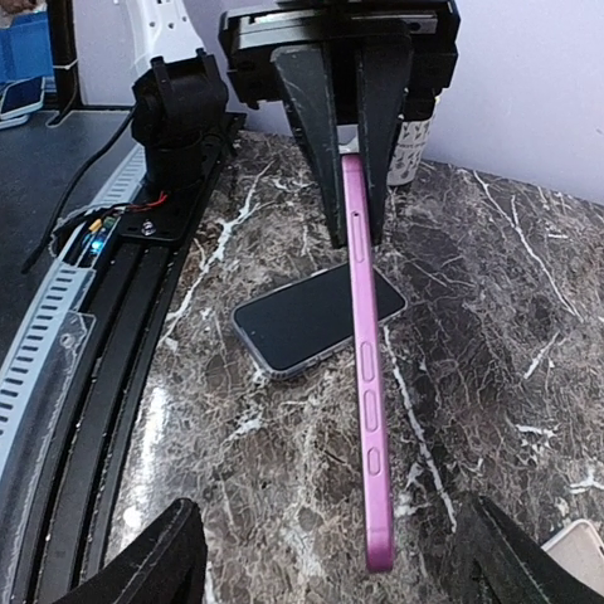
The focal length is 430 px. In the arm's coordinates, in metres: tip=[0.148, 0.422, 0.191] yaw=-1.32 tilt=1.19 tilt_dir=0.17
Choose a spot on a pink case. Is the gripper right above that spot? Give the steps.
Pink case: at (363, 282)
Where the gripper would land: (273, 582)
Error right in the image ≈ 0.007 m
Error up in the image ≈ 0.068 m
Image right, in the arm's axes = (cos(yaw), sin(yaw)) = (cos(-1.32), sin(-1.32)) = (0.248, -0.969)
Image up, in the arm's axes = (-sin(yaw), cos(yaw)) = (0.969, 0.248)
Move = error right * image right + error up * image up = 0.007 * (0.248, -0.969) + 0.068 * (0.969, 0.248) = (0.068, 0.010) m
Goal = tip + move = (0.148, 0.422) + (0.068, 0.010) = (0.216, 0.432) m
Length of the move = sqrt(0.068^2 + 0.010^2) = 0.069 m
Lined up (within 0.02 m)? 0.069 >= 0.02, so no
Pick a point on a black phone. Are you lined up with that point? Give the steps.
Black phone: at (298, 324)
Where the gripper would land: (273, 582)
Error right in the image ≈ 0.007 m
Error up in the image ≈ 0.197 m
Image right, in the arm's axes = (cos(yaw), sin(yaw)) = (cos(-1.32), sin(-1.32)) = (0.248, -0.969)
Image up, in the arm's axes = (-sin(yaw), cos(yaw)) = (0.969, 0.248)
Move = error right * image right + error up * image up = 0.007 * (0.248, -0.969) + 0.197 * (0.969, 0.248) = (0.193, 0.042) m
Goal = tip + move = (0.148, 0.422) + (0.193, 0.042) = (0.341, 0.464) m
Length of the move = sqrt(0.193^2 + 0.042^2) = 0.198 m
Lined up (within 0.02 m)? 0.198 >= 0.02, so no
